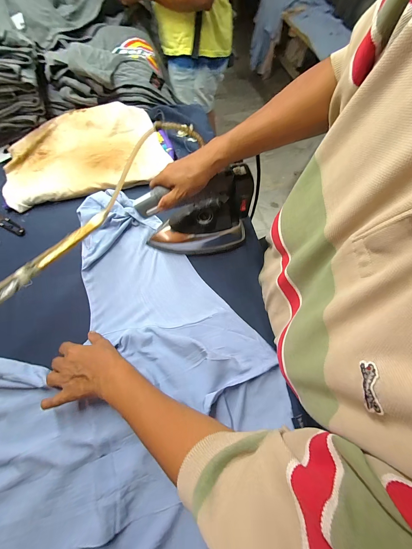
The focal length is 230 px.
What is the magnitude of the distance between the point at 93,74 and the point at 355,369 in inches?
30.10

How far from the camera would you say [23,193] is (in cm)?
49.4

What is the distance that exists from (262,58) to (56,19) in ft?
6.375

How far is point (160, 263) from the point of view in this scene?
1.478 feet

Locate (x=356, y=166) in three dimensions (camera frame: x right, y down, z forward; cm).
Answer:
(11.9, -8.6, 18.3)

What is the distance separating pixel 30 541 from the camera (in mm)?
283

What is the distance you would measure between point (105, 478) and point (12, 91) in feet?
2.559

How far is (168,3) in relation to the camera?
70.4 centimetres

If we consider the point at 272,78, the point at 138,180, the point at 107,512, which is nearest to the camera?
the point at 107,512

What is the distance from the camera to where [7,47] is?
480 mm

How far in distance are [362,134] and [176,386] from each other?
1.230 feet

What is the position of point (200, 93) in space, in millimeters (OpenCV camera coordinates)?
(-24, -714, 892)

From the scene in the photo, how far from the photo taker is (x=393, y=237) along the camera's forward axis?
14.7cm

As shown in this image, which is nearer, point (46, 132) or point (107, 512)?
point (107, 512)

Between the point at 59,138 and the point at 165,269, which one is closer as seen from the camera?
the point at 165,269

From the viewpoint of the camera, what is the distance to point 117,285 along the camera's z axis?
430 mm

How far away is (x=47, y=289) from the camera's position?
1.384ft

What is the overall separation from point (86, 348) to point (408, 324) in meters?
0.361

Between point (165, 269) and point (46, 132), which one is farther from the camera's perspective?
point (46, 132)

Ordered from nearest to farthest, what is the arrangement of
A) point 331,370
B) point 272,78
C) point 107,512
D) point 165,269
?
point 331,370 → point 107,512 → point 165,269 → point 272,78

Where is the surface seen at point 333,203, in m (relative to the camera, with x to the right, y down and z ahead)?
(0.112, -0.062, 0.203)

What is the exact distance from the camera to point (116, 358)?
31.7 centimetres

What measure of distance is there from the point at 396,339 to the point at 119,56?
0.818m
